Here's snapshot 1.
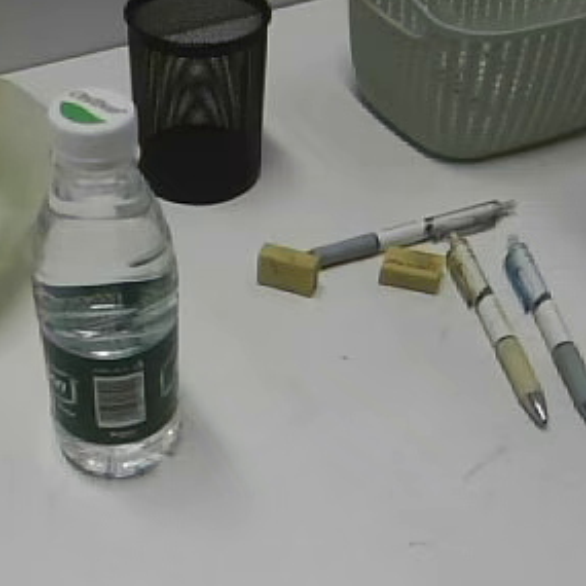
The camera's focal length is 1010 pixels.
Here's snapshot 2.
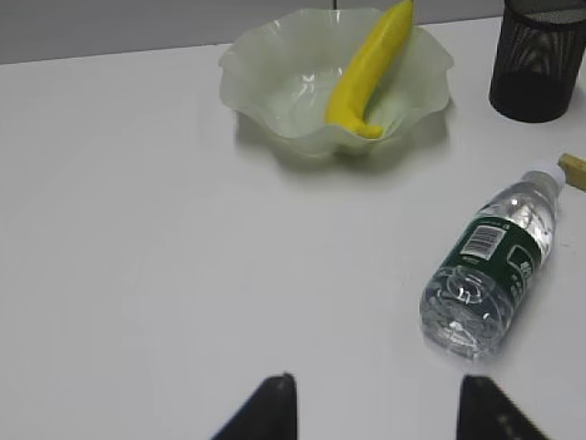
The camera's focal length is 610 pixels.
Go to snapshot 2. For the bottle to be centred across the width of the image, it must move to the left.
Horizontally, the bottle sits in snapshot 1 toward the left.
